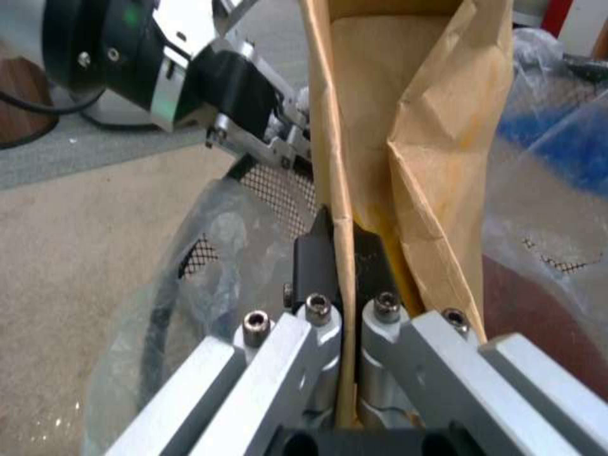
Q1. So is the point at column 86, row 293 further from the camera than 29 cm, would you say?
A1. yes

Q2. Tell me the distance between the point at column 85, row 272 and the point at column 17, row 265. Round it.
A2. approx 13 cm

Q3. How far is the point at column 25, row 309 from where the picture was taken? Round it.
A3. That's 53 cm.

Q4. camera to the point at column 80, row 320 distance pls
Round it.
A4. 52 cm.

Q5. How much farther away does the point at column 575, row 37 sit than the point at column 17, row 265? Round it.
A5. by 86 cm

Q6. What depth does the camera see the point at column 18, row 282 at? Round it.
A6. Its depth is about 56 cm.

Q7. Find the distance between the point at column 25, row 309 and the point at column 80, row 320. Round it.
A7. It's about 10 cm.

Q8. I want to know how far the point at column 85, row 272 is from the camera. Round it.
A8. That's 58 cm.

